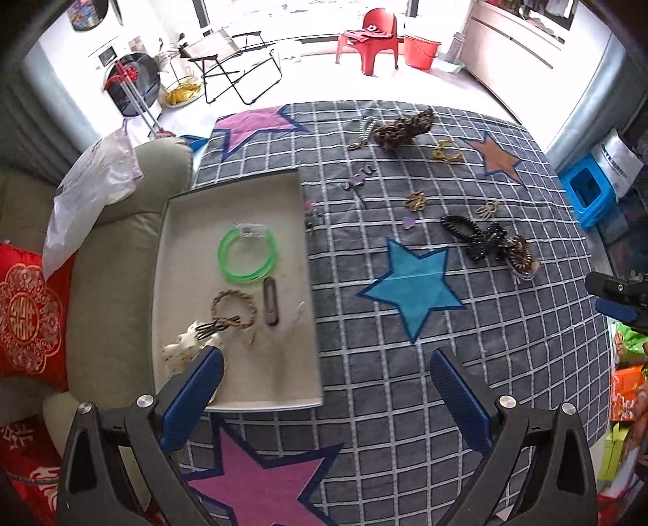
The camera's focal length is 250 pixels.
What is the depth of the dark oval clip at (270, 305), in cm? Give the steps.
Physical size ≈ 6.1 cm
Endpoints: (269, 276), (272, 326)
Size in the image = √((272 - 269)² + (326 - 276)²) = 50 px
Distance = focal length · physical size / size in the image = 250 · 6.1 / 50 = 30.5 cm
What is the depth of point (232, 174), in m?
0.365
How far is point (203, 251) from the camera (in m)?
0.316
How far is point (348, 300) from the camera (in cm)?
29.1
